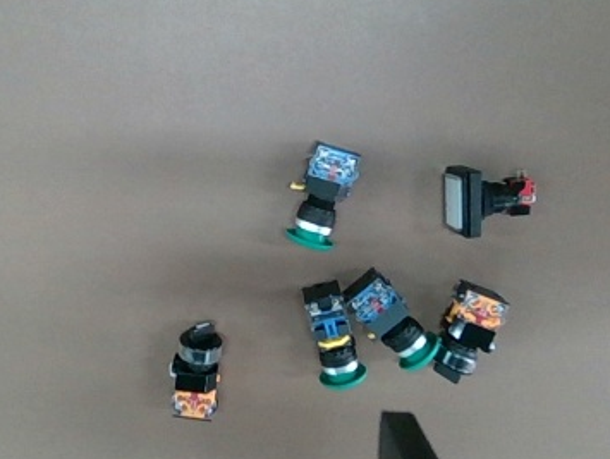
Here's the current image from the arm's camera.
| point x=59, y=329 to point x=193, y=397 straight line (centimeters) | 13 |
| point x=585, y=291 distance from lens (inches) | 22 |
